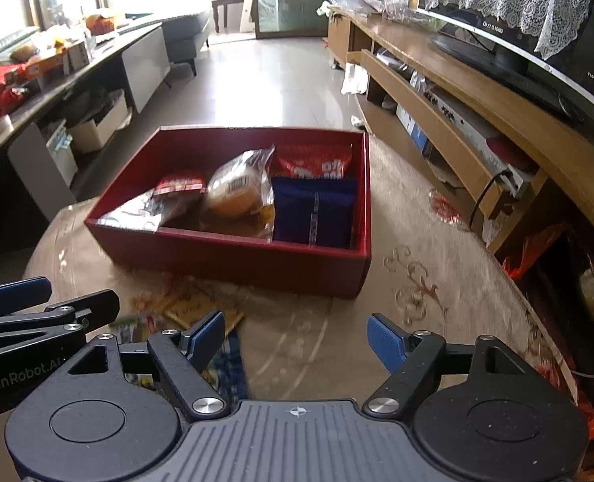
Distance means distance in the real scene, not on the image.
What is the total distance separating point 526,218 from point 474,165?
110 millimetres

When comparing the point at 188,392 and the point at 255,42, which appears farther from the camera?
the point at 255,42

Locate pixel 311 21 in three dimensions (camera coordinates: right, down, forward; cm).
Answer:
(13.0, -197.9, 215.0)

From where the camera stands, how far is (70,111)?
65.9 centimetres

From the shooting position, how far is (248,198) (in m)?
0.29

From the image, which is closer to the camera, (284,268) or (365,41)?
(284,268)

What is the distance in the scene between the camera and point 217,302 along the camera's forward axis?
10.40 inches

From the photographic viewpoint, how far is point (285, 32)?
2144 millimetres

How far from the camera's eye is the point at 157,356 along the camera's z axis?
74 mm

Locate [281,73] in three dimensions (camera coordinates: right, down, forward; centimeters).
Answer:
(-8.7, -91.7, 144.5)

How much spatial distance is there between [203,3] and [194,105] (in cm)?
244.5

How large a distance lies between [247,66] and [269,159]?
5.242ft

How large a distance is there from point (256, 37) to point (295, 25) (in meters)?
0.38

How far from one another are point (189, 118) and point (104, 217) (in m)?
1.02

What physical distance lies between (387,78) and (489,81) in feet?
0.89

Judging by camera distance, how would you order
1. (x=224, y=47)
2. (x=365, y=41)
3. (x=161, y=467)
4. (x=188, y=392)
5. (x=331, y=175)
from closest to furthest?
1. (x=161, y=467)
2. (x=188, y=392)
3. (x=331, y=175)
4. (x=365, y=41)
5. (x=224, y=47)

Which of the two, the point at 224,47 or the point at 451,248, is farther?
the point at 224,47

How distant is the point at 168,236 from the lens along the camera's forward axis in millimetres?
237

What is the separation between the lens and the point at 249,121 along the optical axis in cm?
105.9

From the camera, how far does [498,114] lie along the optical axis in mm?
310

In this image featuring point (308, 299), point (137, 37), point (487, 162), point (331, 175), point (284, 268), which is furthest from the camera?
point (137, 37)

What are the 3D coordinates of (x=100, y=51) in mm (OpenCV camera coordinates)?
(-756, -739, 785)

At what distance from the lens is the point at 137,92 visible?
3.050 feet
